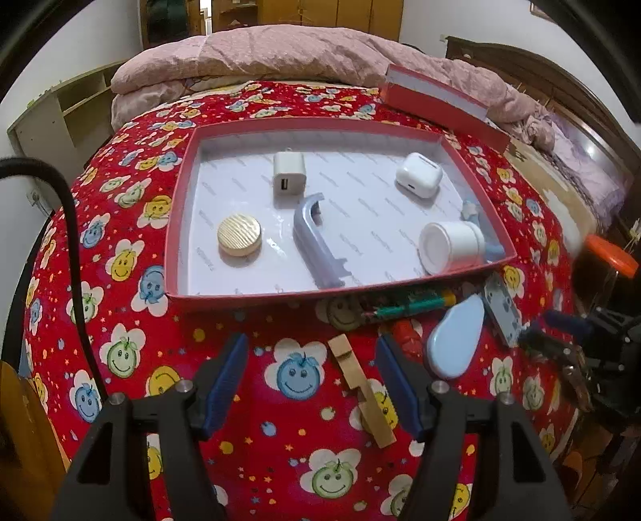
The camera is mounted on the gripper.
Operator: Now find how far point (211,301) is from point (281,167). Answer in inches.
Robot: ~4 inches
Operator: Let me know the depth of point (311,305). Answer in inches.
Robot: ~6 inches
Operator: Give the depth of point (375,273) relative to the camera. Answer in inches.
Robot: ~7 inches
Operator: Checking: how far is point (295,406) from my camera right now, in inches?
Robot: ~5 inches
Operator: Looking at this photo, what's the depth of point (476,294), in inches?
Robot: ~7 inches
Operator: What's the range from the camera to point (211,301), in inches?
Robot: ~5 inches
